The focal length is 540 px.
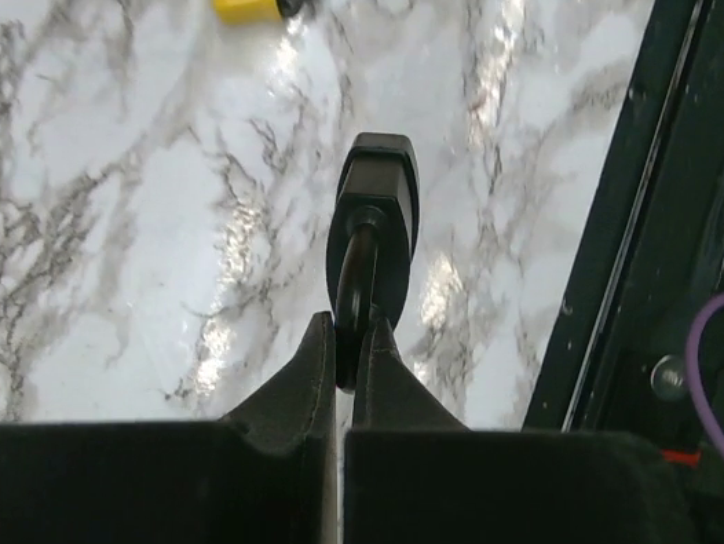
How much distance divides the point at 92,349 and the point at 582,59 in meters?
0.344

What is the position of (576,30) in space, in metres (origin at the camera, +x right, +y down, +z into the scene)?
(0.133, -0.150, 0.327)

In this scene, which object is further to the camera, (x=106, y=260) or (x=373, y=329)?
(x=106, y=260)

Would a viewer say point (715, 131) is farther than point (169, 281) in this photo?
Yes

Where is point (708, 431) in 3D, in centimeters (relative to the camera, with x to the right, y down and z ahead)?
(22.9, 10.6, 34.8)

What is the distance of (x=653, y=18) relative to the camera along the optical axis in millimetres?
332

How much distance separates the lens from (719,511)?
278mm

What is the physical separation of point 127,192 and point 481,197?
0.686 feet

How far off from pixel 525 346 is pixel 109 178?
0.888ft

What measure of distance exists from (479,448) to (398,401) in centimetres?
5.6

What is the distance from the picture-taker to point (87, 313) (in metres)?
0.316

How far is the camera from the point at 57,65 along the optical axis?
0.301 meters

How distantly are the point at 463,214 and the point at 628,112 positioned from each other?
127mm

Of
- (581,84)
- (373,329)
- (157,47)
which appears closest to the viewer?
(373,329)

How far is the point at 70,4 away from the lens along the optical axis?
0.299 metres

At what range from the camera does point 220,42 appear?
1.010 ft

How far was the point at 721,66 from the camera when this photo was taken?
339mm

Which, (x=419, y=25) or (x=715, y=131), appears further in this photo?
(x=715, y=131)

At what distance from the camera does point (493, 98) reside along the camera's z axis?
12.83 inches

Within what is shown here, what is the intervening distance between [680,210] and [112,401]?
1.237 ft

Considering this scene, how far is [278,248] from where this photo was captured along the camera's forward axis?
322 mm

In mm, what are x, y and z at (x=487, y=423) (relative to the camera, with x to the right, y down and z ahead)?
(81, 97, 346)

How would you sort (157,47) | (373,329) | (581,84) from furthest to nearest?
(581,84) → (157,47) → (373,329)
